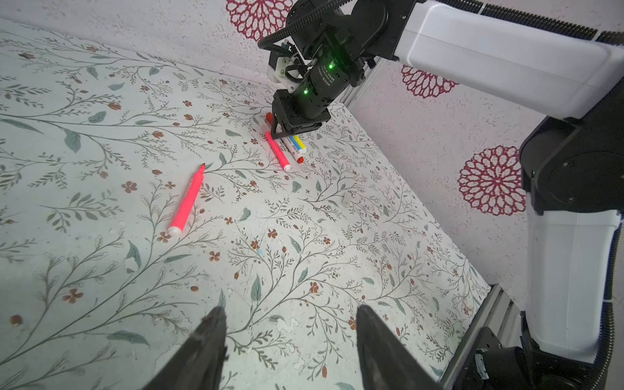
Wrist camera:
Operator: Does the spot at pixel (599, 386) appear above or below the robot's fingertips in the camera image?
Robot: In the camera image, the spot at pixel (599, 386) is below the robot's fingertips.
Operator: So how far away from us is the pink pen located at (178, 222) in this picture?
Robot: The camera is 26.8 cm from the pink pen located at (178, 222).
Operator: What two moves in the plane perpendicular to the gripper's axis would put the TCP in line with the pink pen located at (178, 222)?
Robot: The sideways and vertical offset from the gripper's axis to the pink pen located at (178, 222) is 13.7 cm left and 6.3 cm down.
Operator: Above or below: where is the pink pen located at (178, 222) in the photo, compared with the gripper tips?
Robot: In the photo, the pink pen located at (178, 222) is above the gripper tips.
